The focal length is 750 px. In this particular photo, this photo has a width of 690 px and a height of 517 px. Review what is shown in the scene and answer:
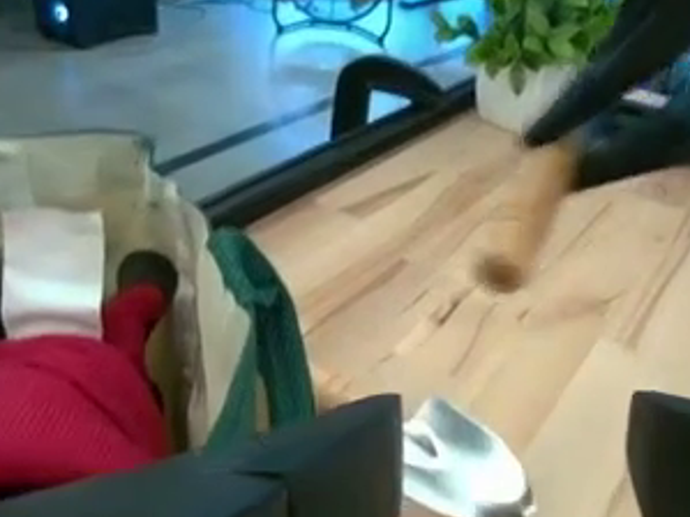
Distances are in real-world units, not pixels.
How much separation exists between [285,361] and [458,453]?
0.485ft

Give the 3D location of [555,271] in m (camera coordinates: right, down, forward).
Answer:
(0.138, 0.008, 0.477)

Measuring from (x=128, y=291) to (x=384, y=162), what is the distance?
15.36 inches

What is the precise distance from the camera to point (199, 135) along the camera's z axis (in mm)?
2821

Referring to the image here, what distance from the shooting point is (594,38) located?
611 mm

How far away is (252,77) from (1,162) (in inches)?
128.70

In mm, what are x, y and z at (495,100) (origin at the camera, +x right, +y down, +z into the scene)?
(136, -141, 667)

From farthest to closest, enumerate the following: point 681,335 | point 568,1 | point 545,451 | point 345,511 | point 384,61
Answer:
point 384,61 > point 568,1 > point 681,335 > point 545,451 > point 345,511

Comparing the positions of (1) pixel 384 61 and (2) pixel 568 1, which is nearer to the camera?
(2) pixel 568 1

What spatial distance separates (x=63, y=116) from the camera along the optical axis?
113.28 inches

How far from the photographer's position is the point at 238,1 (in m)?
4.425

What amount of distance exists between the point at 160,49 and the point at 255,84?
57.9 centimetres

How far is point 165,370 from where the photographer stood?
0.233 meters

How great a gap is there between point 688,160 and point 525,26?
39.3 centimetres

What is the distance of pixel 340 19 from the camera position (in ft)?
12.884

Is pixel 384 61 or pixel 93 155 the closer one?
pixel 93 155

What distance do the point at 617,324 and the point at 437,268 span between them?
116mm

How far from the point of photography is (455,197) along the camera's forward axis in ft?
1.830

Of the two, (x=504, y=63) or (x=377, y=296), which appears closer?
(x=377, y=296)

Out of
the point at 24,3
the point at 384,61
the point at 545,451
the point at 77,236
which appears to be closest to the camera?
the point at 77,236

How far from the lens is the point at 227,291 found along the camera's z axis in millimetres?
182

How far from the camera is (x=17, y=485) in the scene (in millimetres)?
177

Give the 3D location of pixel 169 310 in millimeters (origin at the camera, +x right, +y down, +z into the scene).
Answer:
(-52, 16, 237)
